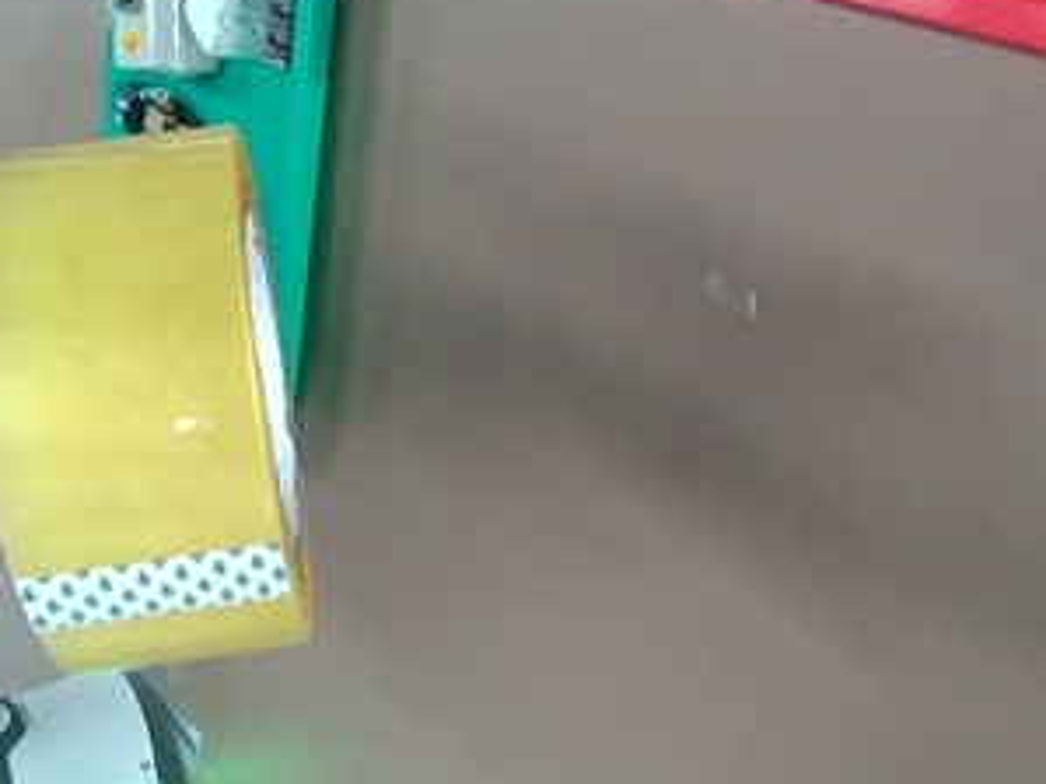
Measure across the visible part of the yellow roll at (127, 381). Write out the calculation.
Real span ≈ 12.3 cm
Edges: (94, 146), (168, 659)
Span in the image = sqrt((168 - 94)^2 + (659 - 146)^2) = 518 px
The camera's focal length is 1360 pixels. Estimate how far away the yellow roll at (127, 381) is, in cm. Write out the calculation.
Depth = focal length * real span / span in the image = 1360 * 12.3 / 518 = 32.3 cm
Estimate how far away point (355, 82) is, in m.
0.740
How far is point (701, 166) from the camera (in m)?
0.542
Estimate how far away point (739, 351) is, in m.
0.535
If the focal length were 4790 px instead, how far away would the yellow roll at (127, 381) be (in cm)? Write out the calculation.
Depth = focal length * real span / span in the image = 4790 * 12.3 / 518 = 113.7 cm
